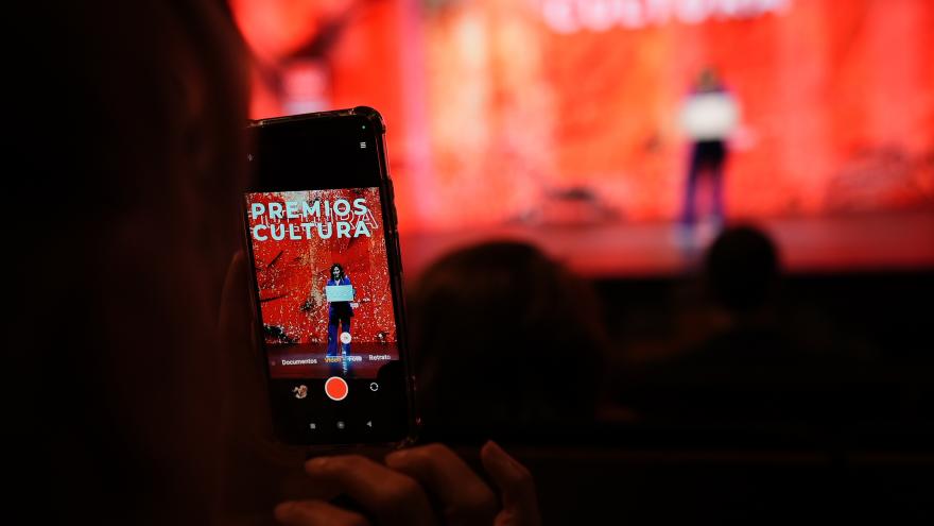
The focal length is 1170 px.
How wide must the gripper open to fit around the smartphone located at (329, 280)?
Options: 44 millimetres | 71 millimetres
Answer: 71 millimetres
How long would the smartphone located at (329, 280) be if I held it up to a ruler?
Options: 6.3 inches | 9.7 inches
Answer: 6.3 inches
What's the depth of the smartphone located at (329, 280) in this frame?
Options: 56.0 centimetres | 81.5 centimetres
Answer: 56.0 centimetres
